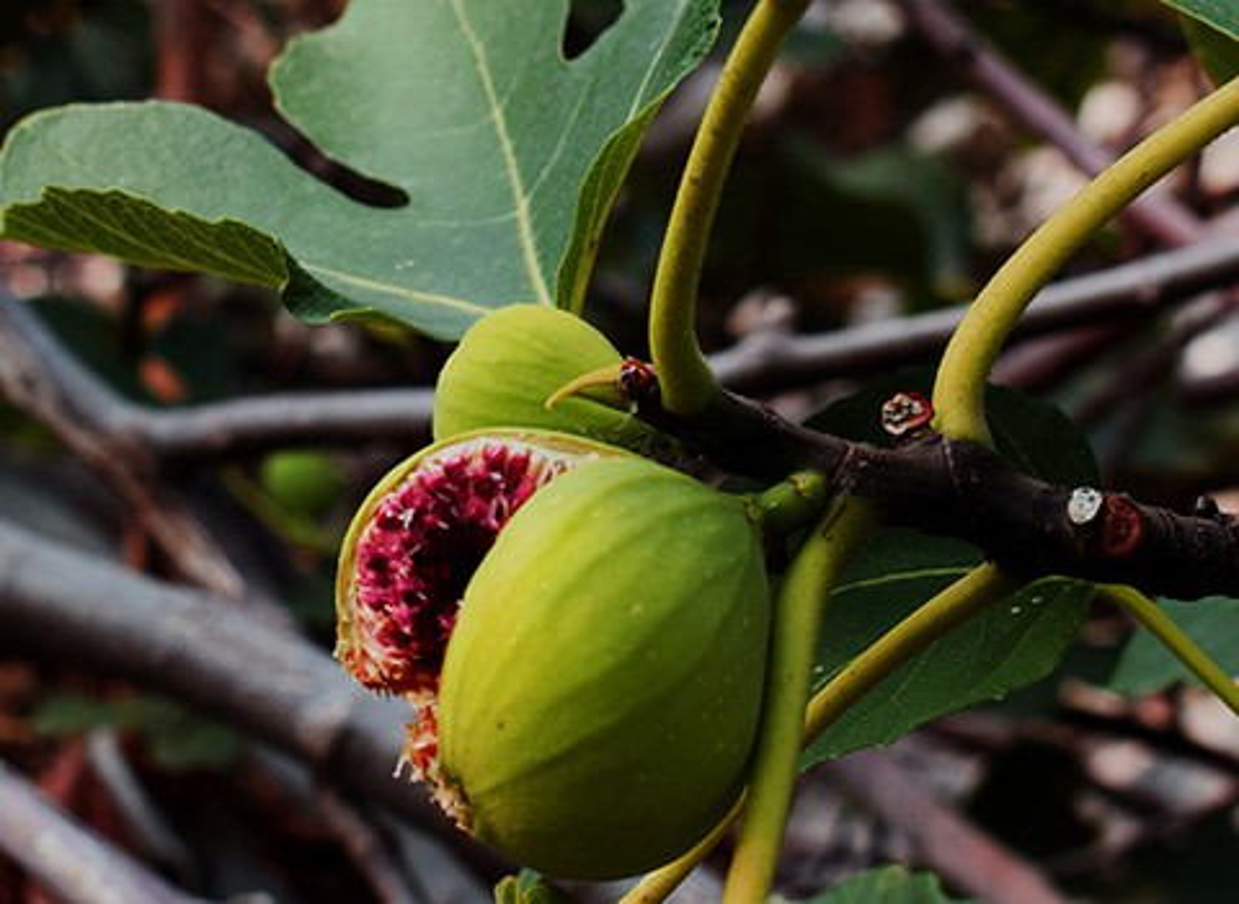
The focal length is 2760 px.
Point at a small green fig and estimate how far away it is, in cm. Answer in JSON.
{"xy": [605, 670], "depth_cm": 31.3}
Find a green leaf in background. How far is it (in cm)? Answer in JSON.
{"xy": [933, 566], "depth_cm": 40.3}
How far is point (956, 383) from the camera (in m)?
0.346
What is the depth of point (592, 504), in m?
0.324
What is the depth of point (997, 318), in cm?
34.1
